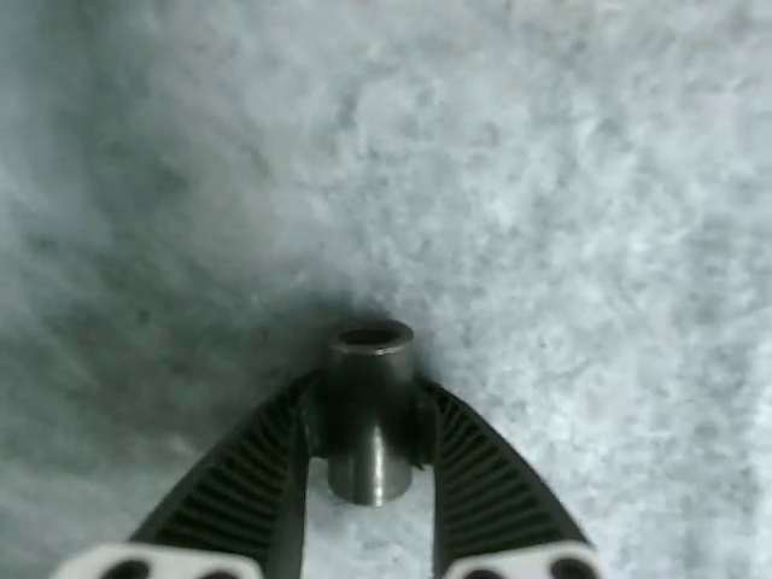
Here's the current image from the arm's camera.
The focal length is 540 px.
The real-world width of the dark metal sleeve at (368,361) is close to 0.017 m.
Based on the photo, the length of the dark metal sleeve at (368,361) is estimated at 0.034 m.
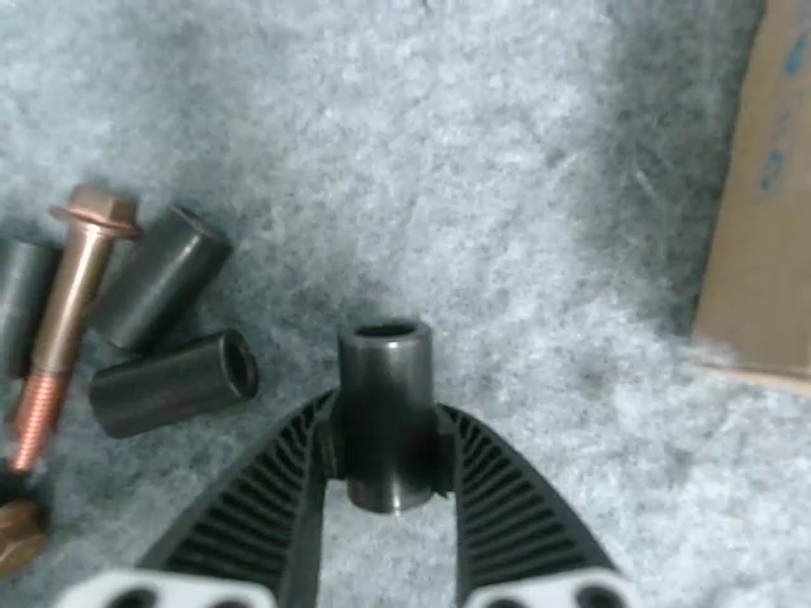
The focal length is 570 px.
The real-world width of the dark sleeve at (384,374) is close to 0.021 m.
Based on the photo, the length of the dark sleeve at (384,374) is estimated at 0.042 m.
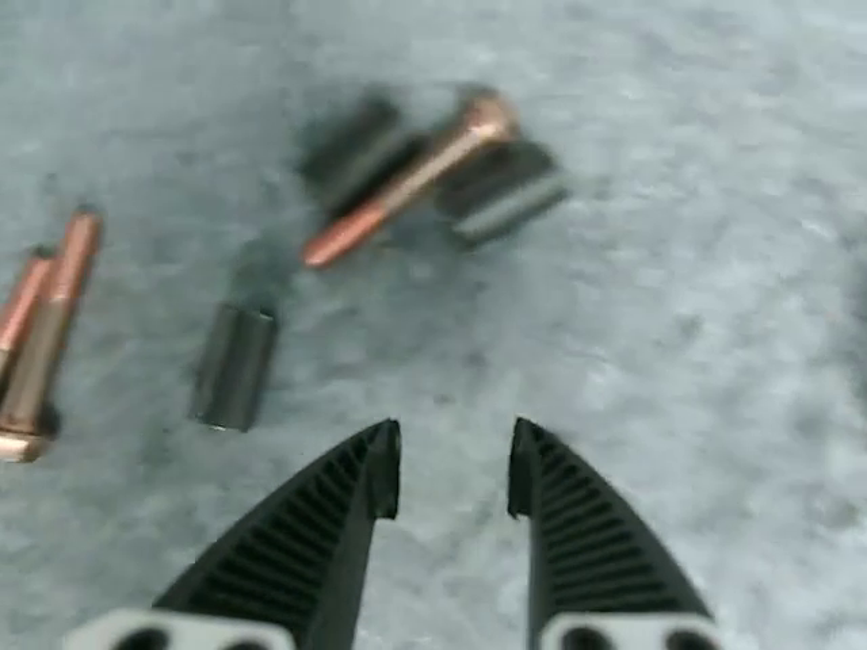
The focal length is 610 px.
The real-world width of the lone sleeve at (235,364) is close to 0.018 m.
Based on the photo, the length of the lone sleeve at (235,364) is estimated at 0.036 m.
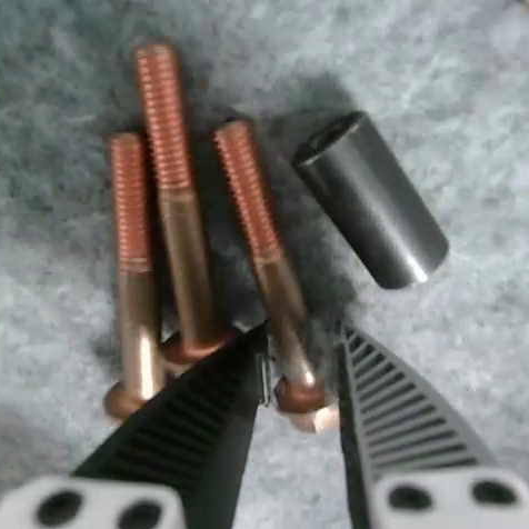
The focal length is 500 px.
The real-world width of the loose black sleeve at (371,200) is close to 0.017 m.
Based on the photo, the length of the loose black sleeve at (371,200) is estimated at 0.039 m.
